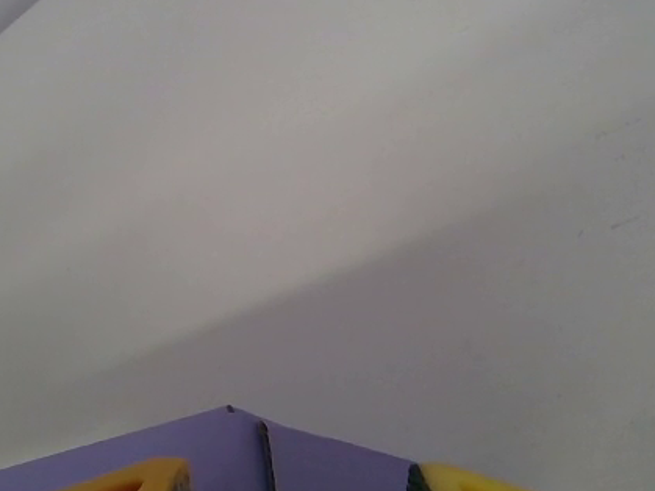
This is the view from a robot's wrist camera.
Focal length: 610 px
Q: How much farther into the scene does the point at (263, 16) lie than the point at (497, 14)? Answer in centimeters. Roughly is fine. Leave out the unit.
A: 8
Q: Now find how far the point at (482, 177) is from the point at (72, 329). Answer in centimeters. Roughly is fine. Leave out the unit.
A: 21
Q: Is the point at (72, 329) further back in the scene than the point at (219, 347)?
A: Yep
